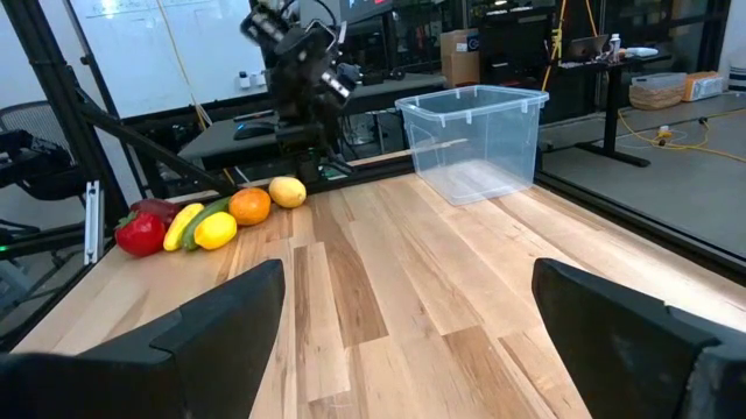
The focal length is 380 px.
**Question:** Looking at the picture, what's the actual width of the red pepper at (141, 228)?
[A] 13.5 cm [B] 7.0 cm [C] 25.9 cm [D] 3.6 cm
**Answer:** [B] 7.0 cm

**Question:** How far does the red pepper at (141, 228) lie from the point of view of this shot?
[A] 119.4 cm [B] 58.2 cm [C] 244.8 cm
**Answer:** [B] 58.2 cm

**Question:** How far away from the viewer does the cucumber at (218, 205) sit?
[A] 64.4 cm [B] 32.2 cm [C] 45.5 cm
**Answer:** [A] 64.4 cm

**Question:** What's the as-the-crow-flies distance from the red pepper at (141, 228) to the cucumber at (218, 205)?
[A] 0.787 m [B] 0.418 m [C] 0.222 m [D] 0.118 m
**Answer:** [D] 0.118 m

